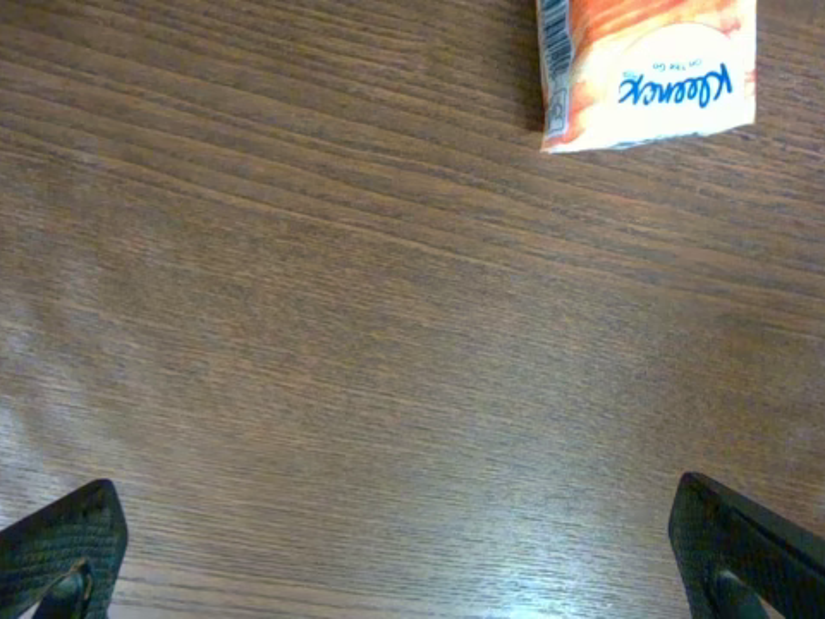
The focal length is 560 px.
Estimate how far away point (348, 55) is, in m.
0.17
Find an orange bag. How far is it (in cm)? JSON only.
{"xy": [647, 59], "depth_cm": 14.0}
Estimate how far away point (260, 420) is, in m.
0.20
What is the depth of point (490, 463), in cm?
20.3
